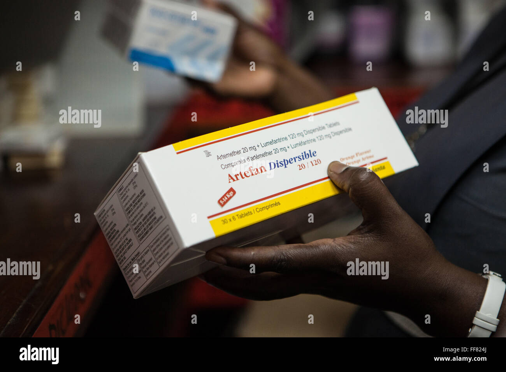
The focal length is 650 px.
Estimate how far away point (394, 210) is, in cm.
42.5
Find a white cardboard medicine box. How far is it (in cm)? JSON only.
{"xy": [244, 186], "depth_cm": 42.2}
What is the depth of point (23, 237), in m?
0.571
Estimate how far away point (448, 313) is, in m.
0.454
